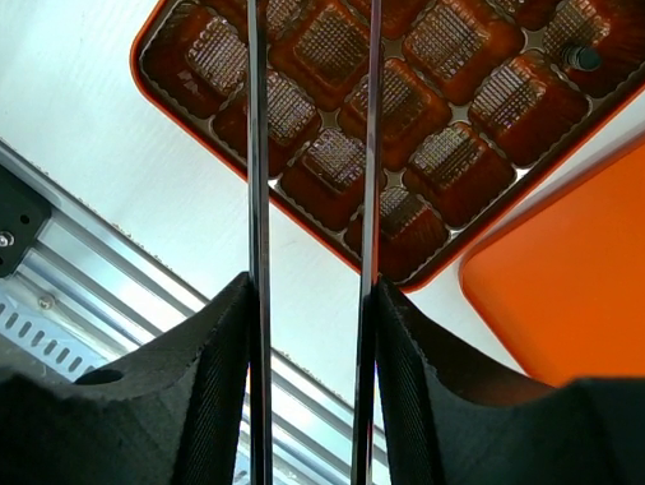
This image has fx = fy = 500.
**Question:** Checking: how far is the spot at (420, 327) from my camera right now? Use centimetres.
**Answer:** 10

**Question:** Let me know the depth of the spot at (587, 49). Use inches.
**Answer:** 9

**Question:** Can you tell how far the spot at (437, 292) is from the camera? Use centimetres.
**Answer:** 32

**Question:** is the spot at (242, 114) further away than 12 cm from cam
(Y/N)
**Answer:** Y

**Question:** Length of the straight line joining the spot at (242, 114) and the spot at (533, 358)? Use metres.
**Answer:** 0.24

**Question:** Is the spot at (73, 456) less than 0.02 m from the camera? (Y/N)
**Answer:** N

